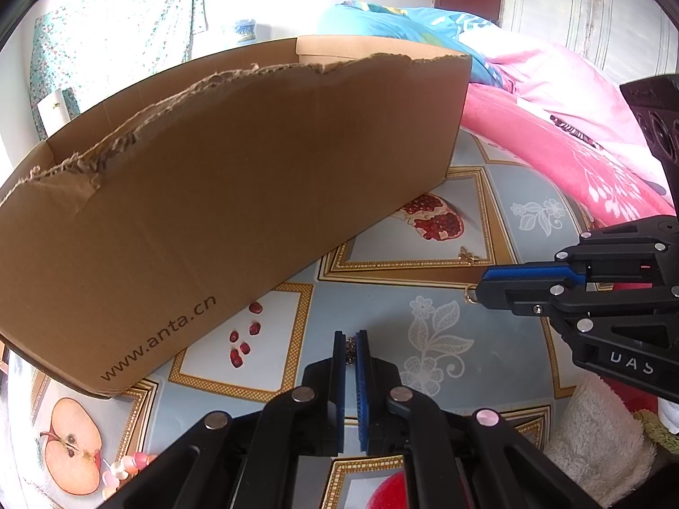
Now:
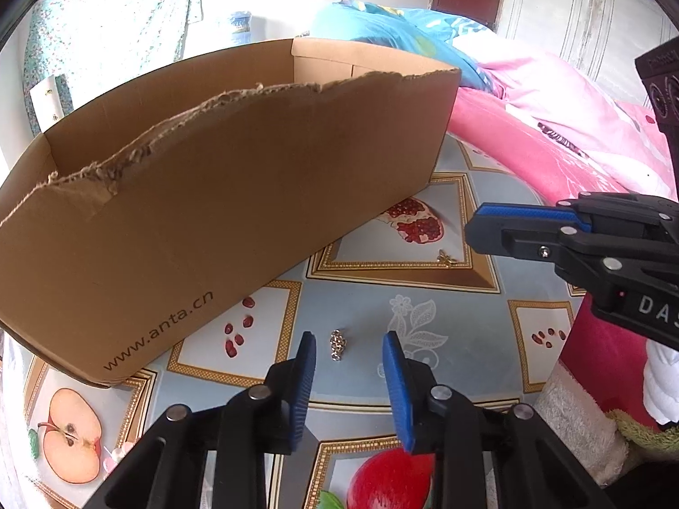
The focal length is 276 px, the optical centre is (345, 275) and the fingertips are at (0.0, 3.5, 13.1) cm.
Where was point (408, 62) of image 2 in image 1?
[417, 50]
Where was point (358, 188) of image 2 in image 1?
[371, 182]
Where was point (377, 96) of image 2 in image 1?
[386, 80]
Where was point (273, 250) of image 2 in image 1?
[280, 250]
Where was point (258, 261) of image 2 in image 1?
[265, 263]
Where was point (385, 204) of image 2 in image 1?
[400, 200]
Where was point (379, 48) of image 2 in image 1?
[386, 40]
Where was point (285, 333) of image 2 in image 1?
[295, 340]
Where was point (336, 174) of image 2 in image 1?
[347, 166]
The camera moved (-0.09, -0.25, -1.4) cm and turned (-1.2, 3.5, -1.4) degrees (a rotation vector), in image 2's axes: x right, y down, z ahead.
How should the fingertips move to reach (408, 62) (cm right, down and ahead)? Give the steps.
Match in image 1: (417, 50)
Lens distortion: too large to triangulate
Estimated depth: about 17.4 cm
Right of the camera: about 5.2 cm
Down from the camera: about -17.6 cm
From the fingertips = (right, down, depth) - fingertips = (5.2, -17.6, 17.4) - (0.0, 3.5, 13.1) = (5.2, -21.1, 4.3) cm
Between the fingers? no
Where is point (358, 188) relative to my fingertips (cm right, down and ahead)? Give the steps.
Match in image 1: (371, 182)
Lens distortion: small
Without the rotation = (371, 182) rotated by (1.2, -3.5, 1.4) degrees = (357, 176)
Parallax in y = 176 - 188 = -12 px
Pixels from centre = 176 - 275 = -99 px
Depth = (focal length * move down - pixels from centre * move ahead) / parallax = (276 * (-0.25) - (-99) * (-1.4)) / (-12) = (-69 - 138.6) / (-12) = -207.6 / (-12) = 17.3 cm
Right of the camera = (x - centre x) * depth / focal length = (358 - 345) * 17.3 / 276 = 0.8 cm
Down from the camera = (y - centre y) * depth / focal length = (188 - 275) * 17.3 / 276 = -5.5 cm
From the fingertips = (right, down, depth) - fingertips = (0.8, -5.5, 17.3) - (0.0, 3.5, 13.1) = (0.8, -9.0, 4.2) cm
Between the fingers? no
